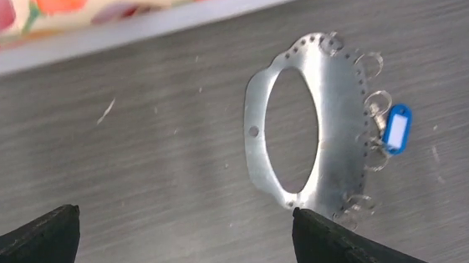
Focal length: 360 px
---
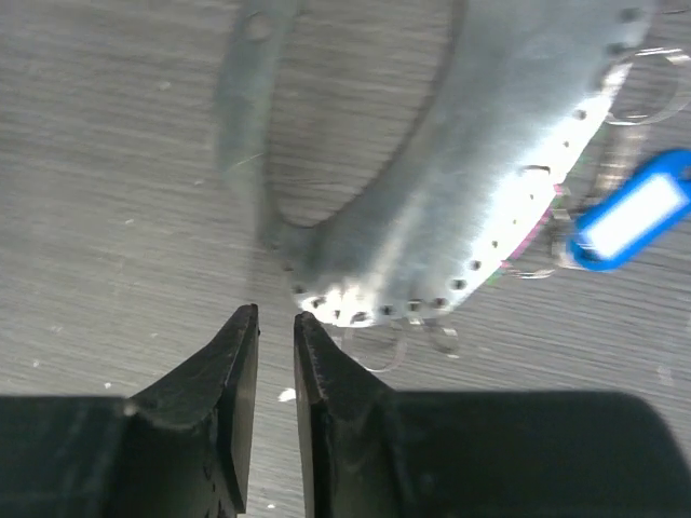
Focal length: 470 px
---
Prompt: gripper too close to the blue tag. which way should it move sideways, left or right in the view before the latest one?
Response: left

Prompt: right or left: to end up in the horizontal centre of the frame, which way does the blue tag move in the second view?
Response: left

